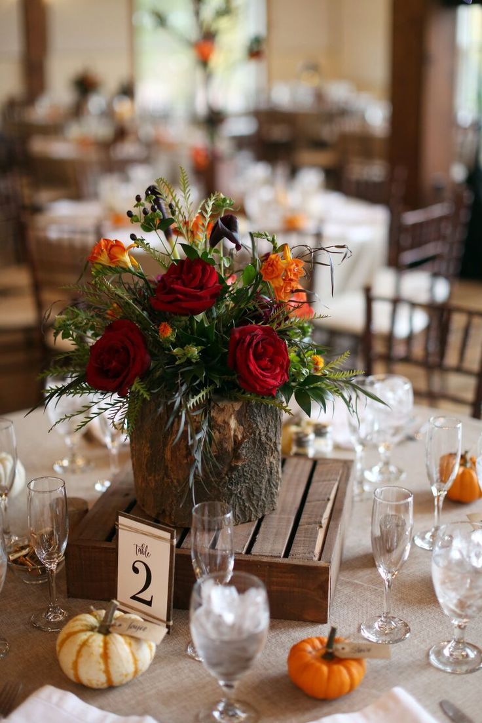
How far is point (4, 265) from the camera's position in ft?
19.3

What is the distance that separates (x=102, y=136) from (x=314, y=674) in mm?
7285

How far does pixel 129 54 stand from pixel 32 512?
42.6 feet

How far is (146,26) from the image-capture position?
42.2 ft

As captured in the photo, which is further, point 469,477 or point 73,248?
point 73,248

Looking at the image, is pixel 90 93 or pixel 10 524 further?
pixel 90 93

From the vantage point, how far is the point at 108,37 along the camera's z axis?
42.1 feet

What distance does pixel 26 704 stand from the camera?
3.27 feet

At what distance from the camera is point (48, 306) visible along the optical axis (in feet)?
12.5

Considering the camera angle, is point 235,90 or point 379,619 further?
point 235,90

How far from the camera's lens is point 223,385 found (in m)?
1.21

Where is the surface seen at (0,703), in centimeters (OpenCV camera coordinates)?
(-30, 42, 103)

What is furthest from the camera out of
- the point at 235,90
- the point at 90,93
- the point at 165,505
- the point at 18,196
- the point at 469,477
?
the point at 235,90

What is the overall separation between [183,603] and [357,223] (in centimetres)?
313

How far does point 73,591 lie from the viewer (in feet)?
4.12

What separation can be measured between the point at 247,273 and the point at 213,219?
160mm

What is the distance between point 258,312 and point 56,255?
279 cm

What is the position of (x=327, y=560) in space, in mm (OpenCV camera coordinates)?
(124, 285, 1184)

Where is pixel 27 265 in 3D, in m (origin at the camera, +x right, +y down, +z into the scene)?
(-1.46, -0.66, 5.66)

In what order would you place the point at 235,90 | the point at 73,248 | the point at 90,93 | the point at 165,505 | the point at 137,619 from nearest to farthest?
the point at 137,619
the point at 165,505
the point at 73,248
the point at 90,93
the point at 235,90

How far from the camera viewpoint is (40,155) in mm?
7117

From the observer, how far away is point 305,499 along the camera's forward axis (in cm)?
137

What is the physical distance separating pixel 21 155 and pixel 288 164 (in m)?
2.80
